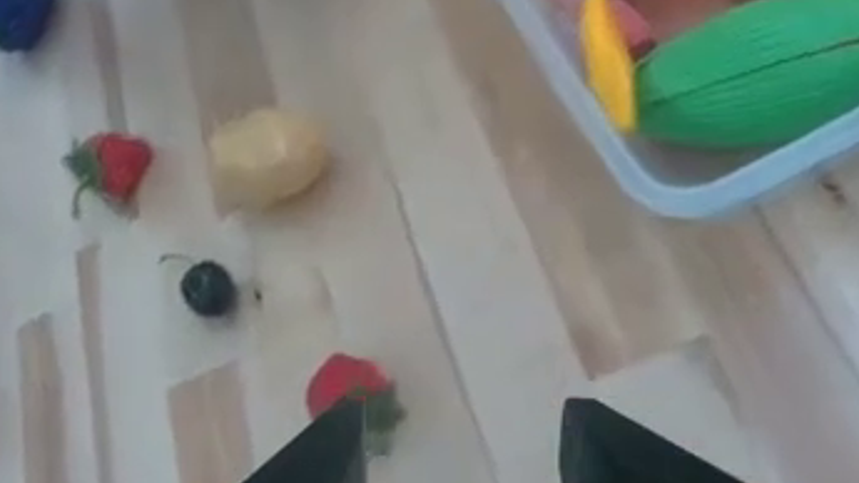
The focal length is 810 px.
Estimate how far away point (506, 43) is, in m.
0.36
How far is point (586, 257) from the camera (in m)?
0.31
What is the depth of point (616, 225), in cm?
30.7
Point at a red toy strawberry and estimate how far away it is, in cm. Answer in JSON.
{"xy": [349, 382], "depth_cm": 29.9}
